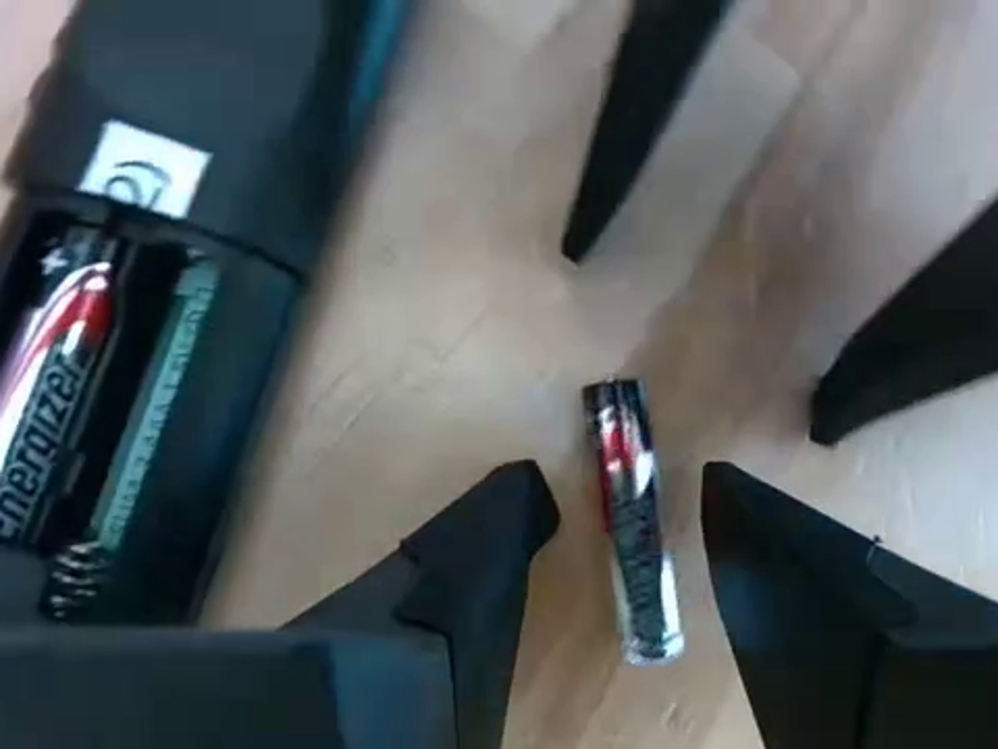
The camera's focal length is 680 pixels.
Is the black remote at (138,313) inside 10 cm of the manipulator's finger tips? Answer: yes
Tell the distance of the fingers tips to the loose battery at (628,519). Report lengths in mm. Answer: 6 mm, roughly.
